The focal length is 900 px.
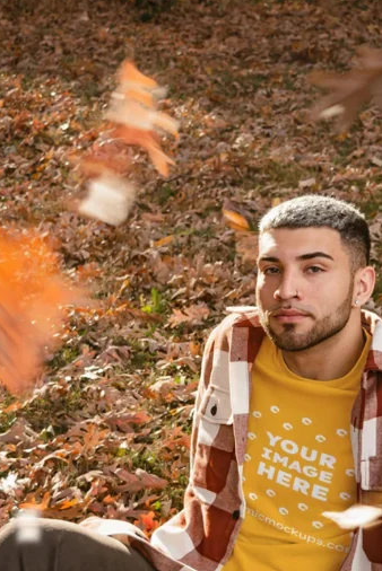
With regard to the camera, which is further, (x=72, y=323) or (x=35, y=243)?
(x=35, y=243)

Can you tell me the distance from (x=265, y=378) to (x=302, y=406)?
16 centimetres

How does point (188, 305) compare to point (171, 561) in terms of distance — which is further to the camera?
point (188, 305)

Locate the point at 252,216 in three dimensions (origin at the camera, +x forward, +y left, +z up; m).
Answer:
(7.55, -0.51, 0.57)

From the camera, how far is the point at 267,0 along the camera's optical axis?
1457 centimetres

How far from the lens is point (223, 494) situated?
9.80 feet

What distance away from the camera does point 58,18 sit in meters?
13.6

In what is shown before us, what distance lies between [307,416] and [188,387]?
2.31 metres

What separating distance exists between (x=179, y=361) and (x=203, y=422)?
2.37m

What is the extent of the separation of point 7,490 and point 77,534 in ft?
5.59

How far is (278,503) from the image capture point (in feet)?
9.52

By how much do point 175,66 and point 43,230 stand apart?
17.2ft

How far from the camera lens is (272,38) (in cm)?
1276

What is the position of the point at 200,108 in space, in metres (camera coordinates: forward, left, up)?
(10.22, -0.11, 1.94)

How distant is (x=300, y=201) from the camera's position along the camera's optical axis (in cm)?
300

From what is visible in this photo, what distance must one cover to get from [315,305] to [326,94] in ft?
28.2

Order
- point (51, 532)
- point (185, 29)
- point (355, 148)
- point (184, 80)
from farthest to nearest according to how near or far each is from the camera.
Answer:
point (185, 29) → point (184, 80) → point (355, 148) → point (51, 532)

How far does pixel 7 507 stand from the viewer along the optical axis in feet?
13.7

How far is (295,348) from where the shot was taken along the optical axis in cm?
287

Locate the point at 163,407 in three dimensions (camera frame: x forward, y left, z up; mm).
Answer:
(5060, 157, -695)

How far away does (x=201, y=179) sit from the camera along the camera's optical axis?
27.2ft

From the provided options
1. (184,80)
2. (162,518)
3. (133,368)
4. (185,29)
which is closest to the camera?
(162,518)

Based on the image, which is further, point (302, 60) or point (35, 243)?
point (302, 60)
